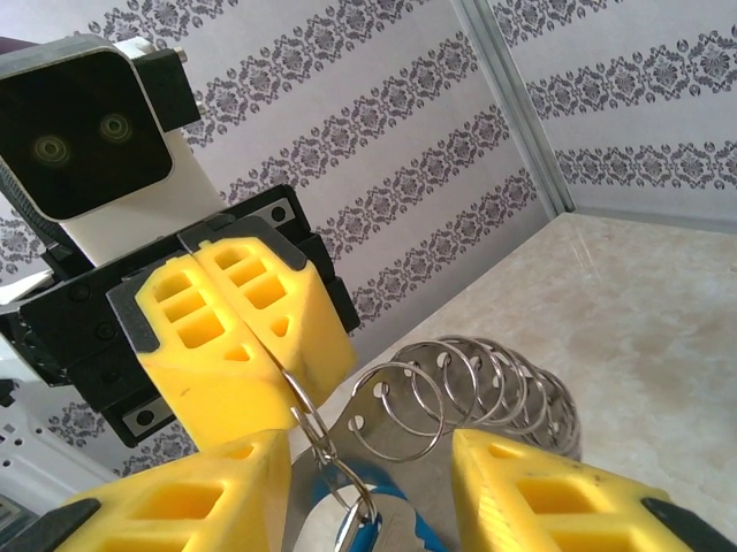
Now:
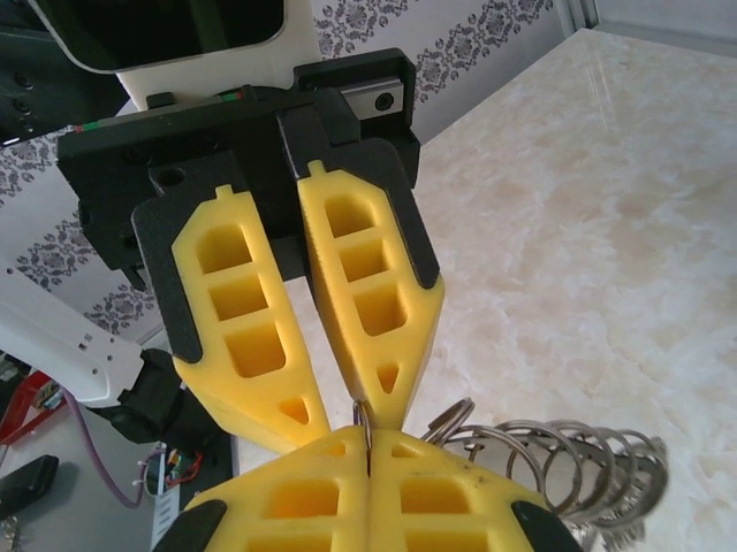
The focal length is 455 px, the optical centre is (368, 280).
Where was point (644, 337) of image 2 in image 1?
[695, 459]
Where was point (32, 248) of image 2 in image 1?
[67, 408]
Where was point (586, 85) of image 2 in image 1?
[578, 253]
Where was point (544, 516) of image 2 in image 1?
on the gripper
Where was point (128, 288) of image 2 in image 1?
[151, 450]
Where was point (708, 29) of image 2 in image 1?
[666, 211]
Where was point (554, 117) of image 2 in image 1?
[557, 279]
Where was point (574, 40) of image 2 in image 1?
[558, 221]
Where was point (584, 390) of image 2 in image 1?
hidden
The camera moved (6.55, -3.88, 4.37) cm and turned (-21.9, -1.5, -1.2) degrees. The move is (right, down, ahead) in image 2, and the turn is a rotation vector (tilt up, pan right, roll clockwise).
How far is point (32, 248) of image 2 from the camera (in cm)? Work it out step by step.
In image 1: (67, 408)
Lens distortion: small
Without the rotation = (67, 408) rotated by (21.9, 1.5, 1.2) degrees = (92, 224)
Disparity in x = 92 - 32 = 60 px
Pixels from centre = 92 - 368 = -276 px
Depth = (focal length * move right - pixels from centre * move ahead) / disparity = (455 * 6.55 - (-276) * 4.37) / 60 = (2980.25 - (-1206.12)) / 60 = 4186.37 / 60 = 69.8 cm
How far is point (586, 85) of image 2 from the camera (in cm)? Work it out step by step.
In image 1: (578, 253)
Lens distortion: small
Without the rotation = (578, 253) rotated by (21.9, 1.5, 1.2) degrees = (618, 69)
Disparity in x = 618 - 586 = 32 px
Pixels from centre = 618 - 368 = 250 px
Depth = (focal length * move right - pixels from centre * move ahead) / disparity = (455 * 6.55 - 250 * 4.37) / 32 = (2980.25 - 1092.5) / 32 = 1887.75 / 32 = 59.0 cm
